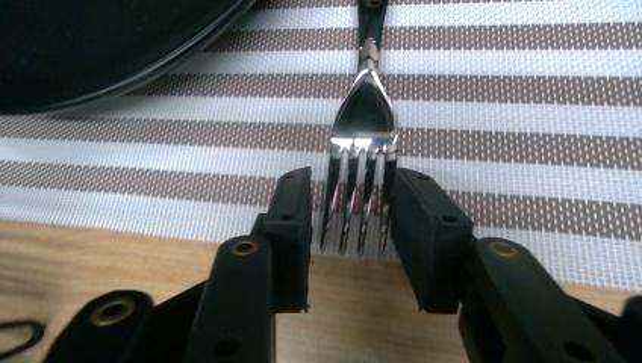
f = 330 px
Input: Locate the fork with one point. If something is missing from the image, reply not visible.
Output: x=364, y=152
